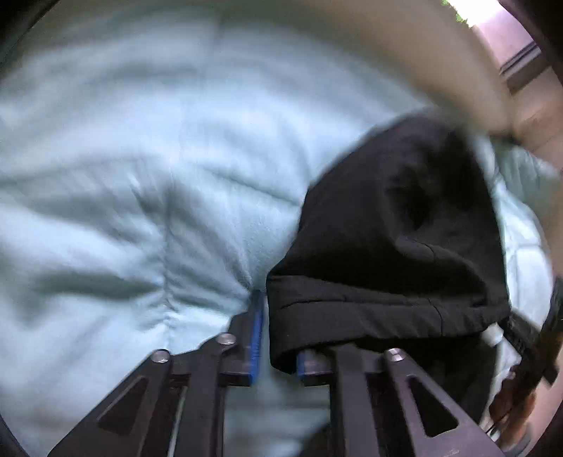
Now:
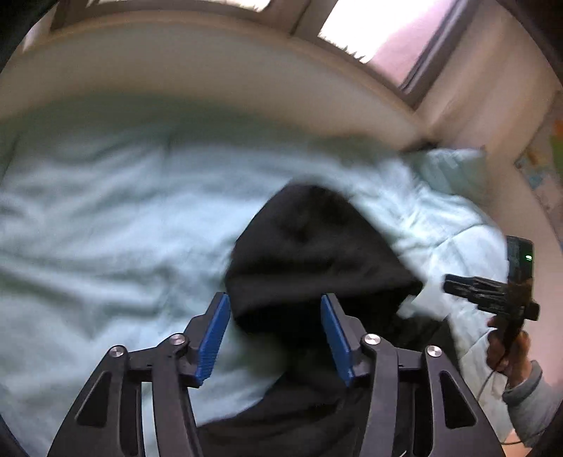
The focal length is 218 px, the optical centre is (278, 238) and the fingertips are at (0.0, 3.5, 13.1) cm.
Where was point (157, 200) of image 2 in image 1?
[195, 82]
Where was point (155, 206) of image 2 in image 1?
[188, 90]
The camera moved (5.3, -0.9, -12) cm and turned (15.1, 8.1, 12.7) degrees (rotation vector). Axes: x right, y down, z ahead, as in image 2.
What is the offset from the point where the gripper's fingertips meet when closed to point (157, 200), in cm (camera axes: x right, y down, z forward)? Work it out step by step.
In image 1: (195, 82)
Lens distortion: too large to triangulate
Depth ≈ 26.3 cm
Right of the camera ≈ -16.5 cm
Down from the camera ≈ -5.2 cm
Offset = (right, down, depth) − fingertips = (-16.5, -5.2, 26.3) − (0.0, 3.5, 13.1) = (-16.5, -8.7, 13.2) cm
Is that point where the fingertips would close? no
